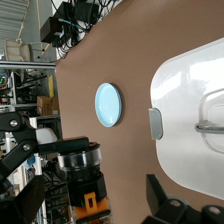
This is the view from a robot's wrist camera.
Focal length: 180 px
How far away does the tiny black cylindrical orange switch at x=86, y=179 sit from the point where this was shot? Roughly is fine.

13cm.

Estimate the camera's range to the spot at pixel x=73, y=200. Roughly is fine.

13cm.

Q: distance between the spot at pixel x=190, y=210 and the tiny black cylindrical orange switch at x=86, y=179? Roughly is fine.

7cm.

